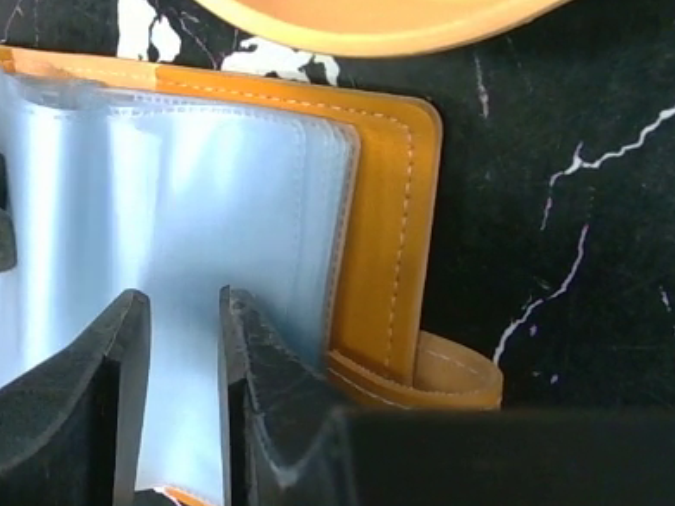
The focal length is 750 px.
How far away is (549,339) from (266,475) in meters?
0.068

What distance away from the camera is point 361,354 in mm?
139

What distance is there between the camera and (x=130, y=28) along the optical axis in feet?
0.481

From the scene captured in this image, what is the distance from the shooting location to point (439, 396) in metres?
0.132

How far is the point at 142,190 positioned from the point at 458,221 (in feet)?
0.209

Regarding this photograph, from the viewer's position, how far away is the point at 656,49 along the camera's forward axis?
0.349 ft

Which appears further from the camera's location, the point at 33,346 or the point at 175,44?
the point at 33,346

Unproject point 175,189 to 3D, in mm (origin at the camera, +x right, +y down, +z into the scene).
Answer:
(-32, -13, 145)

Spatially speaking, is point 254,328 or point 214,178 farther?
point 214,178

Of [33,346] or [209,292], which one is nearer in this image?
[209,292]

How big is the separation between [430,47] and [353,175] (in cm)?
5.4

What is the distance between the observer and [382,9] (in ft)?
0.301

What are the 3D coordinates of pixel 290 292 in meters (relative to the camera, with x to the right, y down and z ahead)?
(-0.009, 0.007, 0.139)

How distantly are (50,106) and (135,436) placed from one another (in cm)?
7.0

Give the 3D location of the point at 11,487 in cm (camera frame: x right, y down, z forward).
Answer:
(-2.7, 1.9, 5.9)

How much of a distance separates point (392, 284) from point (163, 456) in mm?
76

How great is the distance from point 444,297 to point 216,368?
0.050 meters

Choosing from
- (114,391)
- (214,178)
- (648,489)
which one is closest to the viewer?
(648,489)

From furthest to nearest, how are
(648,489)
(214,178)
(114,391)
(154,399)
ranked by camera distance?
(154,399)
(214,178)
(114,391)
(648,489)

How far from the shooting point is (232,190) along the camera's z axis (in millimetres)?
139

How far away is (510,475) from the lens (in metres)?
0.034

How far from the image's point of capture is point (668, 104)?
108 mm

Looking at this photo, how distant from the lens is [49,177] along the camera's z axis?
155mm
